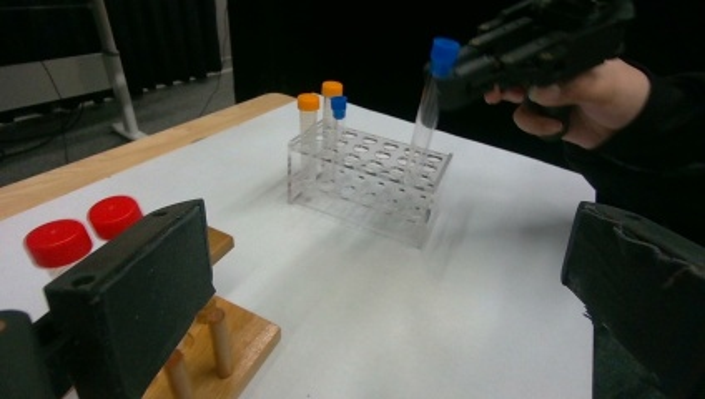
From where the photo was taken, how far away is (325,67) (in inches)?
49.59

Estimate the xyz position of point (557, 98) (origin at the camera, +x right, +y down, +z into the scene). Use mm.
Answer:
(139, -68, 243)

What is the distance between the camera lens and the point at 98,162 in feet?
1.538

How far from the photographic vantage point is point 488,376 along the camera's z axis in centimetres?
25.5

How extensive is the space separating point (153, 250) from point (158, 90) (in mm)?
2591

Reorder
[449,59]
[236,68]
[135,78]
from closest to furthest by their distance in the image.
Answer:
[449,59] → [236,68] → [135,78]

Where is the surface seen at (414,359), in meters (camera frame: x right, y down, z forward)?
(0.045, 0.116, 0.261)

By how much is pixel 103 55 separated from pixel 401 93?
1288mm

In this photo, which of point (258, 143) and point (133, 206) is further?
point (258, 143)

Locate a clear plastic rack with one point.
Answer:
(366,178)

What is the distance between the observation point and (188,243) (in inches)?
3.11

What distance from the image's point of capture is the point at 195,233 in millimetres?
81

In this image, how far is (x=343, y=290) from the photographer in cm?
30.7

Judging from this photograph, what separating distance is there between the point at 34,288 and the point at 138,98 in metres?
2.211

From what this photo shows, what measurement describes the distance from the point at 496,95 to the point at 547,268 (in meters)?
0.189

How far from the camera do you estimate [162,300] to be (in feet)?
0.229

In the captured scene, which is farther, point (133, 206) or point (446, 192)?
point (446, 192)

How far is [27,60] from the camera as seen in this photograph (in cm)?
160.8
